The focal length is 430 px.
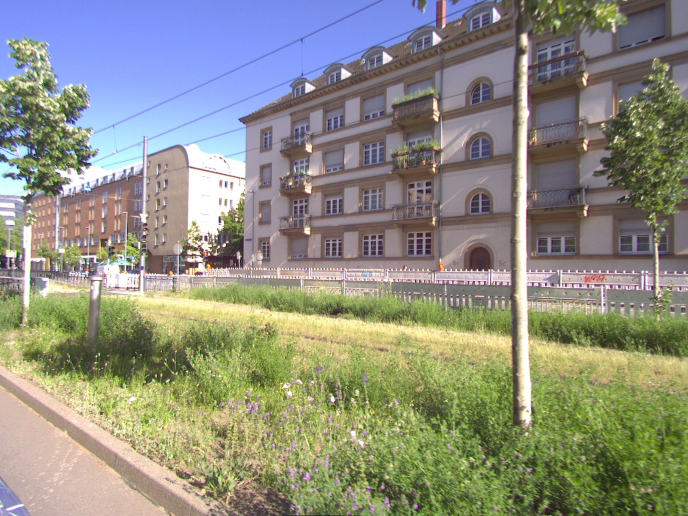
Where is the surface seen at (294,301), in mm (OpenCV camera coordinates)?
(-1762, 1487, 15137)

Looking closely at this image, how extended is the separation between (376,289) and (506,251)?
11.2 meters

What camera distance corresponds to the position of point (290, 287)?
1869 centimetres

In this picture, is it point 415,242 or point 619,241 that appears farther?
point 415,242

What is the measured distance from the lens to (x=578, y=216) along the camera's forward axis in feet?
71.9

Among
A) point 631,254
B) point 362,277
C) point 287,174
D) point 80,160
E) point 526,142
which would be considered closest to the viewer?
point 526,142

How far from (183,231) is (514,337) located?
189 feet

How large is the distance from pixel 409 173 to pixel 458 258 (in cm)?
629

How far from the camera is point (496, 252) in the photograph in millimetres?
24371

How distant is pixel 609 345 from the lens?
931cm

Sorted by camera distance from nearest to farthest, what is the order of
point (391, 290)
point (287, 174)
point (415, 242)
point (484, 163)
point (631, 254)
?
1. point (391, 290)
2. point (631, 254)
3. point (484, 163)
4. point (415, 242)
5. point (287, 174)

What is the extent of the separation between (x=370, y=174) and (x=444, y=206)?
6.17 metres

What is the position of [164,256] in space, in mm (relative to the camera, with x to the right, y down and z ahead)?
(-27576, -202, 64152)

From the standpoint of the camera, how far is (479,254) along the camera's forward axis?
25354 millimetres

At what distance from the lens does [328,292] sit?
16825mm

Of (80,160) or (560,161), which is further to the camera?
(560,161)

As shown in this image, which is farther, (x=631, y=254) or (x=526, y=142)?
(x=631, y=254)

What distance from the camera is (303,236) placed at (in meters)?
34.1

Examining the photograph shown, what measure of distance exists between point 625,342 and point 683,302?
2.74 m

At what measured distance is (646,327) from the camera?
9087 millimetres

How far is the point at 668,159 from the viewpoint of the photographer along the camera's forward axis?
10.5m

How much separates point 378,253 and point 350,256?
2229 mm

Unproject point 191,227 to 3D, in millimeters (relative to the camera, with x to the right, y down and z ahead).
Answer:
(-19423, -3787, 53546)
